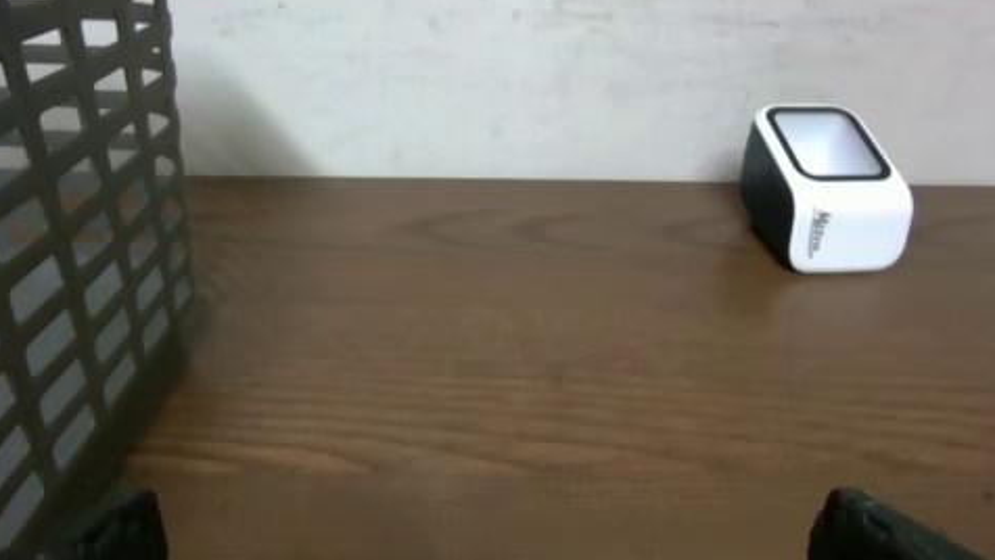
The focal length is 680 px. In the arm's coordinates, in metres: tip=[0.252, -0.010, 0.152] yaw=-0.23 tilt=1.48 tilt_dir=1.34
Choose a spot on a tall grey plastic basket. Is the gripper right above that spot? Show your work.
Tall grey plastic basket: at (3, 262)
Where the gripper would land: below the image
Gap right in the image ≈ -0.154 m
Gap up in the image ≈ 0.125 m
Image right, in the arm's axes = (cos(yaw), sin(yaw)) = (cos(-0.23), sin(-0.23)) = (0.974, -0.228)
Image up, in the arm's axes = (-sin(yaw), cos(yaw)) = (0.228, 0.974)
Move = gap right × image right + gap up × image up = -0.154 × (0.974, -0.228) + 0.125 × (0.228, 0.974) = (-0.121, 0.157) m
Goal = tip + move = (0.252, -0.010) + (-0.121, 0.157) = (0.131, 0.147) m
Distance to move = √((-0.121)² + 0.157²) = 0.198 m
Lined up (within 0.02 m)? 0.198 ≥ 0.02, so no
